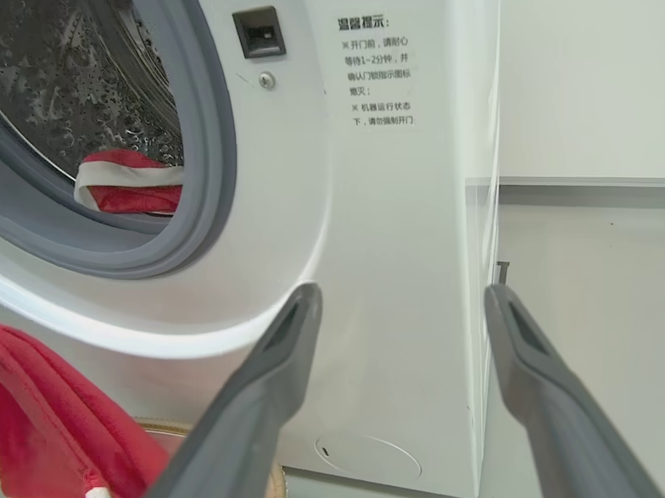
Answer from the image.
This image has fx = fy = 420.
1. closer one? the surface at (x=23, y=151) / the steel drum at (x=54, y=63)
The surface at (x=23, y=151) is closer.
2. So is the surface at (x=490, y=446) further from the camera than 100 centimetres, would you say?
Nope
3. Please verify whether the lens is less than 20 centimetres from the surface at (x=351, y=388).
Nope
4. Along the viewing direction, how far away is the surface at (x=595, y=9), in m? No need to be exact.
That's 0.56 metres.
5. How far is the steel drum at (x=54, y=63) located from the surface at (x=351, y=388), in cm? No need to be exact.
Around 51 centimetres, point to point.
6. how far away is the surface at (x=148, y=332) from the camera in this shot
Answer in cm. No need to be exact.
Maybe 38 centimetres.
